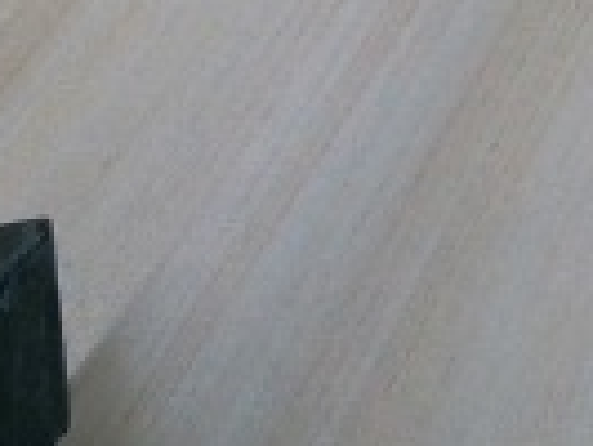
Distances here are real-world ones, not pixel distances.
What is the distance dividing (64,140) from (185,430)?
4.1 cm

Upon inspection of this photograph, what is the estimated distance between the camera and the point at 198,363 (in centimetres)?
10.9

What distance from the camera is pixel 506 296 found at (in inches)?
4.33

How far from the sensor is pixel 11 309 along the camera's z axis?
0.258 ft

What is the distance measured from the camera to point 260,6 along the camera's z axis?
0.131m

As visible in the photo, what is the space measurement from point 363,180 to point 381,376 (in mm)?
25

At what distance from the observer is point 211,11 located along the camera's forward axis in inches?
5.16

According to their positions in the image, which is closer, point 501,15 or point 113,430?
point 113,430

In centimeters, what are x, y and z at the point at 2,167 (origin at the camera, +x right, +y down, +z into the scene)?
(-3.6, -0.7, 12.2)

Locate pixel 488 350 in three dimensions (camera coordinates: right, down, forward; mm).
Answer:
(22, 14, 107)

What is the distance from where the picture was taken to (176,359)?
10.9 centimetres

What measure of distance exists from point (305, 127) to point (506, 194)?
0.026m

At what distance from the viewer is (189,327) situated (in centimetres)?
11.1

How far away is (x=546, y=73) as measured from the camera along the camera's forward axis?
124 mm

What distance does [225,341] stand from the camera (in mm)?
110

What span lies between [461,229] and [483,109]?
1.8cm

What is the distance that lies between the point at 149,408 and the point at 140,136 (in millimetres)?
35

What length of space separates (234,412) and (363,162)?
3.4 cm

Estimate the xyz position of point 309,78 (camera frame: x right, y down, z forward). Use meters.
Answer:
(0.002, -0.019, 0.125)
